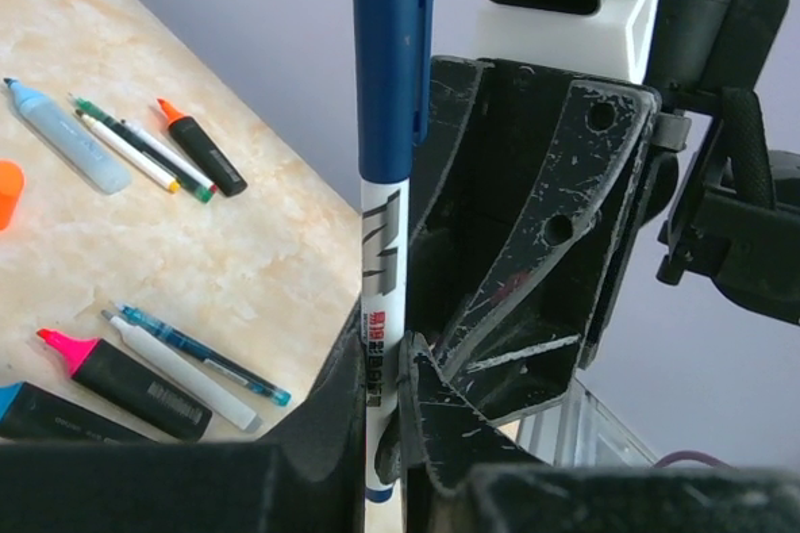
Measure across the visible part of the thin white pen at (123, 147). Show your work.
True size ≈ 8.8 cm
Edges: (77, 112), (177, 189)
Apparent size = √((177 - 77)² + (189 - 112)²) = 126 px
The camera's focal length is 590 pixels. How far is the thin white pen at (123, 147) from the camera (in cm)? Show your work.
Depth = focal length × true size / apparent size = 590 × 8.8 / 126 = 41.2 cm
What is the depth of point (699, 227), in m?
0.219
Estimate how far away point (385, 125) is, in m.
0.112
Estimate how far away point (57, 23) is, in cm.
47.1
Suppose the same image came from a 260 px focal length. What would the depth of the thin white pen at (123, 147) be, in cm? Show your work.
Depth = focal length × true size / apparent size = 260 × 8.8 / 126 = 18.2 cm
